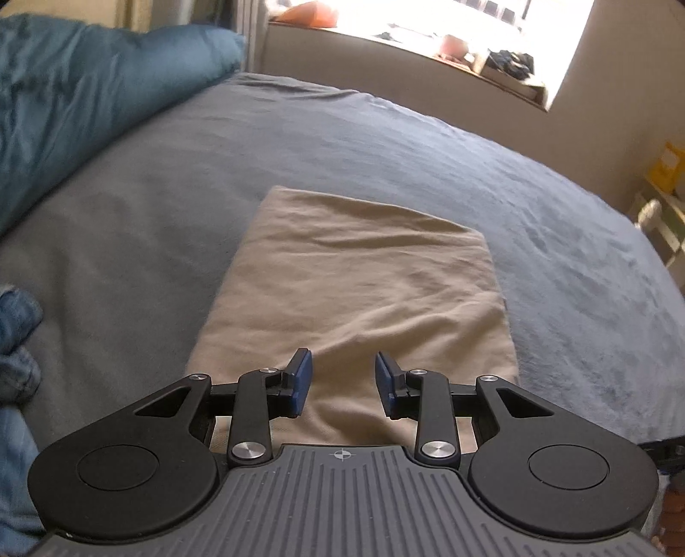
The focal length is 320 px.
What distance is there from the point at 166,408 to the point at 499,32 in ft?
7.135

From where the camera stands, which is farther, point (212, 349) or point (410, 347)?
point (410, 347)

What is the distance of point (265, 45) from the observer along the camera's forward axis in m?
1.154

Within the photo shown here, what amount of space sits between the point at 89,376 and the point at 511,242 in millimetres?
489

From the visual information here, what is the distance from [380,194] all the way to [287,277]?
0.741 ft

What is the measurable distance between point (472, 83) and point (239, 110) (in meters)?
1.141

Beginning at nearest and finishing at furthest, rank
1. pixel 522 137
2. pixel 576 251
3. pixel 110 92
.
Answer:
pixel 110 92, pixel 576 251, pixel 522 137

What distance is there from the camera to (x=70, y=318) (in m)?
0.187

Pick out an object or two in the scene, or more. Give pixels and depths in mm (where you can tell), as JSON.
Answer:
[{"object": "grey bed cover", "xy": [385, 142], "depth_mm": 533}, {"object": "teal duvet", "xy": [86, 107]}, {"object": "beige garment", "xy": [355, 295], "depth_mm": 227}, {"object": "bright window sill", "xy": [428, 38]}]

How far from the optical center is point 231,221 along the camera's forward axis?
303 millimetres

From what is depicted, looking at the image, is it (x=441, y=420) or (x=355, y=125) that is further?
(x=355, y=125)

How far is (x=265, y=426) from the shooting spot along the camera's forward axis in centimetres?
7.2

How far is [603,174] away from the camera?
117.9cm

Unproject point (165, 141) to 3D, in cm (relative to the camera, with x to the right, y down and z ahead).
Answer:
(-25.9, -20.8, 38.5)

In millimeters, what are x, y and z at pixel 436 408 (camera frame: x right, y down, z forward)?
(24, 32, 79)

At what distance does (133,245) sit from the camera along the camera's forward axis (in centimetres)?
25.1

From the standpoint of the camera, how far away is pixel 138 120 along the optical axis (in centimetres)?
38.8

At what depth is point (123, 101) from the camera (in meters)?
0.330
